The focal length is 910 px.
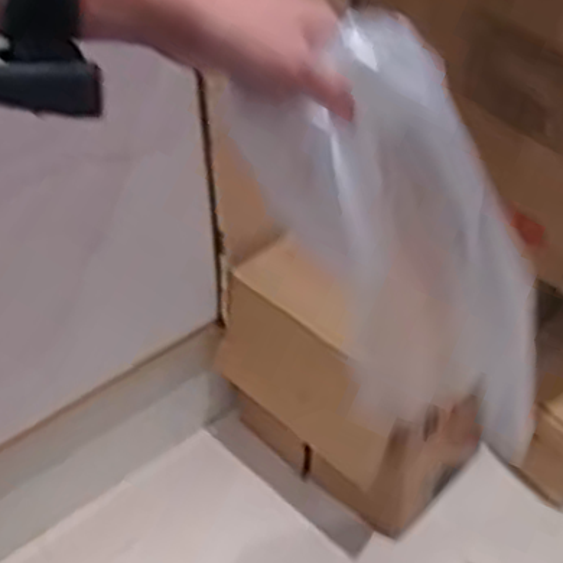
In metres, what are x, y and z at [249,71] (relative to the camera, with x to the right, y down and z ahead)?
(-0.018, -0.120, 0.517)

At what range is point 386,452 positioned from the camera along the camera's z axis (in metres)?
1.39

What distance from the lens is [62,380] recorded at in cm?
137.9

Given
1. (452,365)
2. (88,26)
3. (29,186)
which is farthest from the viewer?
(29,186)

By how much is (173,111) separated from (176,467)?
714 millimetres

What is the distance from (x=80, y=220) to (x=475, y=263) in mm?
764

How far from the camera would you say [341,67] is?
51.9 centimetres

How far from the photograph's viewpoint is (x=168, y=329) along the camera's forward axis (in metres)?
1.52

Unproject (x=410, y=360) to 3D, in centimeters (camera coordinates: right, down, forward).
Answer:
(9.3, 5.6, 64.7)

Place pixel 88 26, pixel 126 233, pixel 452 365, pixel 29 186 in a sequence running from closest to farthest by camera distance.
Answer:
pixel 88 26, pixel 452 365, pixel 29 186, pixel 126 233

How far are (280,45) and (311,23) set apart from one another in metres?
0.03

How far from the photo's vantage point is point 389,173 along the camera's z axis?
56.1cm

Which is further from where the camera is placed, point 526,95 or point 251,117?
point 526,95

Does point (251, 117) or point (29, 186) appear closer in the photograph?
point (251, 117)

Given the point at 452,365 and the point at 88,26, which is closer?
the point at 88,26

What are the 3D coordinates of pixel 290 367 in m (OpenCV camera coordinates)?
(0.017, 0.132, 1.433)

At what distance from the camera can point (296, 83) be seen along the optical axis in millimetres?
512

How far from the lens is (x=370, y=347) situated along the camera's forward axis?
661 millimetres

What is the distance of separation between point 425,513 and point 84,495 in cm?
59.1

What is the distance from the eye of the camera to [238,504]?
5.239 ft

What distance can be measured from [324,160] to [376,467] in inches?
36.93

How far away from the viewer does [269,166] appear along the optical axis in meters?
0.56

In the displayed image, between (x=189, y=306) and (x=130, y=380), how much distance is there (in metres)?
0.16
